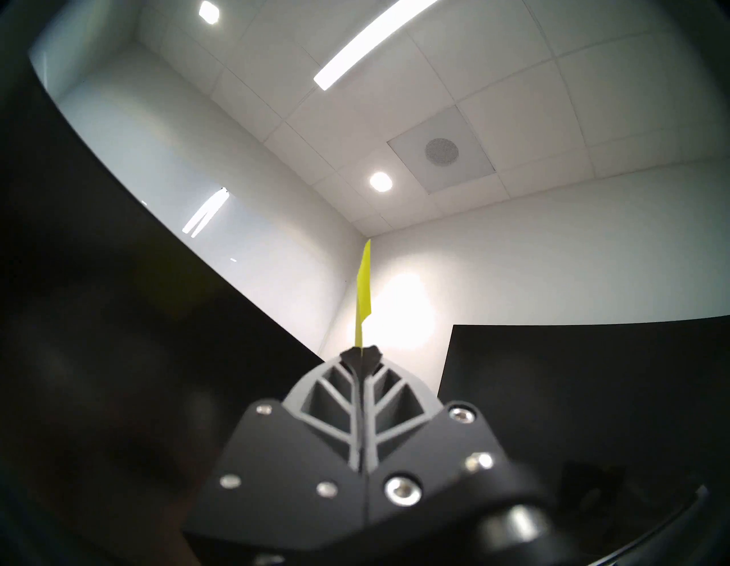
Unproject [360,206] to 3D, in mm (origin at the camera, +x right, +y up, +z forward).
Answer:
(-26, 778, 2862)

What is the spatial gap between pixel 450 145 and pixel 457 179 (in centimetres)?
31.1

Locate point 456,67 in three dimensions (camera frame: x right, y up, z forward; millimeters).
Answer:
(529, 1203, 1402)

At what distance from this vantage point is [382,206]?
271.6 centimetres

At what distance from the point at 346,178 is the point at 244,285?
133.1cm

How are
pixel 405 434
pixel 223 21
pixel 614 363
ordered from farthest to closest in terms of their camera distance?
pixel 223 21
pixel 614 363
pixel 405 434

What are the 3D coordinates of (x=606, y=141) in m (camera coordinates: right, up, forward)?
(1.458, 0.837, 1.365)

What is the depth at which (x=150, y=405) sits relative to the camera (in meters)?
0.123

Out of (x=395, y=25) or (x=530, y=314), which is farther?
(x=530, y=314)

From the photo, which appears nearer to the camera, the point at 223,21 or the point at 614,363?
the point at 614,363

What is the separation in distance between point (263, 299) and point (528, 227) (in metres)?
2.140

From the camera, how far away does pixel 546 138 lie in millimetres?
1546

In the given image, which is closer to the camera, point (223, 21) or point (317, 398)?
point (317, 398)

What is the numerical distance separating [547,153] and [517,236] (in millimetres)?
572

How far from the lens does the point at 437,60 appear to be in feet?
4.605

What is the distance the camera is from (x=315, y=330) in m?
2.700

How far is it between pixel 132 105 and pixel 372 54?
6.108 feet

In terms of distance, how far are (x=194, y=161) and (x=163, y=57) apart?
3.286 feet

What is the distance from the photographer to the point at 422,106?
1.700 m

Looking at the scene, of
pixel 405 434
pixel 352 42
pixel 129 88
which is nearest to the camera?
pixel 405 434

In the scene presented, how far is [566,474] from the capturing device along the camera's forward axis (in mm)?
900

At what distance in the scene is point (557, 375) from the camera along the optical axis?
3.734 ft

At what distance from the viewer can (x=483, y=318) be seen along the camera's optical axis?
168.3 cm
